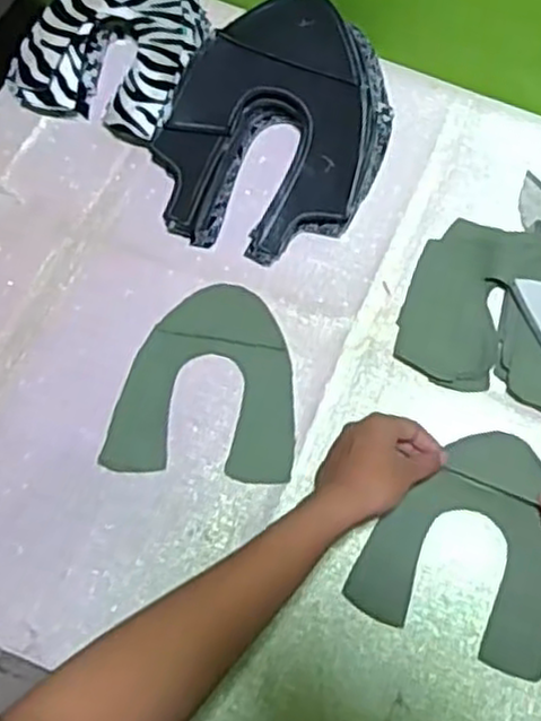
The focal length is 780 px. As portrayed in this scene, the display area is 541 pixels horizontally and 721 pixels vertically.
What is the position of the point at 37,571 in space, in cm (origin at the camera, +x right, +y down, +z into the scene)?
(-17.6, 15.8, 70.2)

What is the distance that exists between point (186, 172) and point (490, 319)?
0.31 meters

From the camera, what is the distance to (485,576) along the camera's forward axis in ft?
2.10

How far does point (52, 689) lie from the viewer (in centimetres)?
42.5

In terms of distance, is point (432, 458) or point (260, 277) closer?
point (432, 458)

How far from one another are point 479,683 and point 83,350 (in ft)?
1.40

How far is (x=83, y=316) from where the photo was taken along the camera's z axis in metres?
0.75

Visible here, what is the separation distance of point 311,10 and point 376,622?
51.7cm

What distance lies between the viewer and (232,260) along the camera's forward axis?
29.09 inches

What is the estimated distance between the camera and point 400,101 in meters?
0.76

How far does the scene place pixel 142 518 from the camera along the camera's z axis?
697 mm

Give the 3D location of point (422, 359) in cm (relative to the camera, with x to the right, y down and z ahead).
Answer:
(13.3, -0.2, 68.0)

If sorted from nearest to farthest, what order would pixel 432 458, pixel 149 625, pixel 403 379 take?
pixel 149 625, pixel 432 458, pixel 403 379

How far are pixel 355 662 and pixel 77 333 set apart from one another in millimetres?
363

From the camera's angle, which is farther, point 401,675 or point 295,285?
point 295,285

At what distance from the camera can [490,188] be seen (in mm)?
713

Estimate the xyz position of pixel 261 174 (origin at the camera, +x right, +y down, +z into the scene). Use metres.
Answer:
(-0.008, -0.183, 0.760)

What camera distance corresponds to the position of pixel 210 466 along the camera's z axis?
2.287 ft

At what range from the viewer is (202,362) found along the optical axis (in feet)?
2.36

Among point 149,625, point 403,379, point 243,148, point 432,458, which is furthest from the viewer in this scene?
point 243,148

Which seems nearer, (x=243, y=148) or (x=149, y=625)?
(x=149, y=625)

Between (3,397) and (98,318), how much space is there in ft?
0.33

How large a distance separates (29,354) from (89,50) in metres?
0.30
